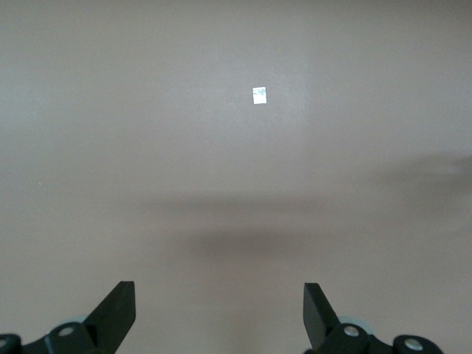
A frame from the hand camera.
Query: Which way is the small white tag from the fingertips, left or right, and how far, in centimeters? Tell me briefly.
Result: Maybe 5.0 centimeters right.
Query: How far away along the pointing direction is the small white tag from the gripper fingertips, in centimeters? Tell me briefly.
Result: Roughly 39.3 centimeters.
Query: In the gripper's own coordinates, how far up or down is the small white tag from its approach axis, in centimeters? Tell me briefly.
Result: The small white tag is 18.7 centimeters up.
